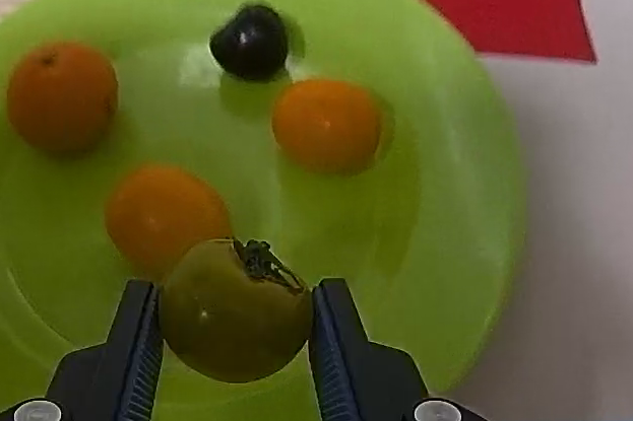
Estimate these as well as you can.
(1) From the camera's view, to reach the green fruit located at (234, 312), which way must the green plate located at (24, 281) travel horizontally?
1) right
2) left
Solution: 1
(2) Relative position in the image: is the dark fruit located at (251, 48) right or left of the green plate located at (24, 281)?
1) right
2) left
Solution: 1
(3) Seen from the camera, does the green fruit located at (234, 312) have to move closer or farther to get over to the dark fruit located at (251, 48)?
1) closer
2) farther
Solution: 2
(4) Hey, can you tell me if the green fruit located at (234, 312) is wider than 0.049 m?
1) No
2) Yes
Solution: 1
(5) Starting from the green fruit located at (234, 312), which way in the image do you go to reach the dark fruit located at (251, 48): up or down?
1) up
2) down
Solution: 1
